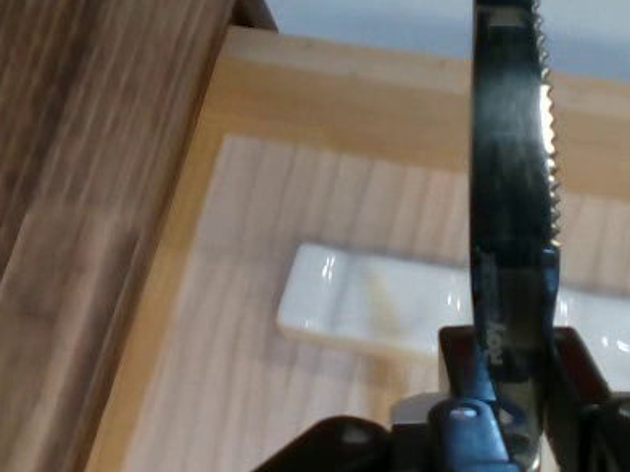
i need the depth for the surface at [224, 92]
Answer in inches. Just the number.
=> 17.7
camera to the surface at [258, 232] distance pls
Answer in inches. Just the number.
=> 19.0
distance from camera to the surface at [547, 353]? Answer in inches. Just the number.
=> 6.6
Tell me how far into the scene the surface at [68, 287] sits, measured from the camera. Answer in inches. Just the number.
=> 14.5
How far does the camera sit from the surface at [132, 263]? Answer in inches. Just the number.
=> 14.5
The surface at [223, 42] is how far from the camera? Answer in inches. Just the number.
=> 16.3
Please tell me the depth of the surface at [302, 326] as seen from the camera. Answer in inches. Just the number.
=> 17.3
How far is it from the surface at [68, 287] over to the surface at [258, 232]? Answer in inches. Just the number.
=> 5.2
